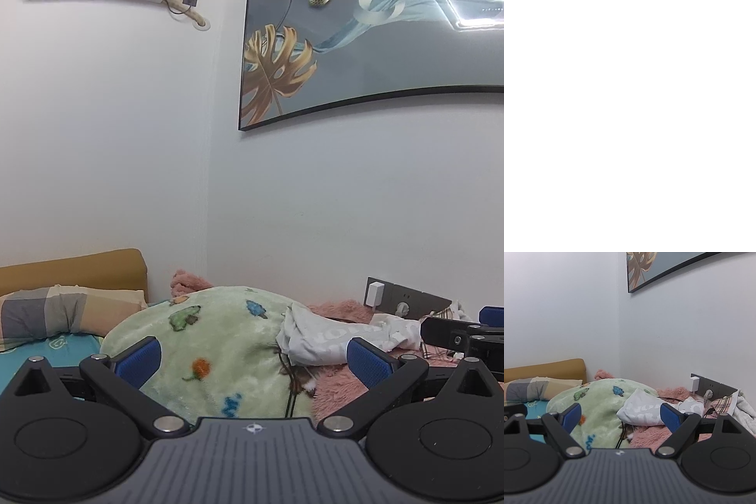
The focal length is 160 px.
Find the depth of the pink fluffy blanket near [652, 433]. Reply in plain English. Depth: 16.6 inches.
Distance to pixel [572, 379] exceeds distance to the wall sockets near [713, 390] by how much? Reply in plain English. Around 27.9 inches, I think.
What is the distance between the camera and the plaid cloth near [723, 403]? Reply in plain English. It's about 16.1 inches away.
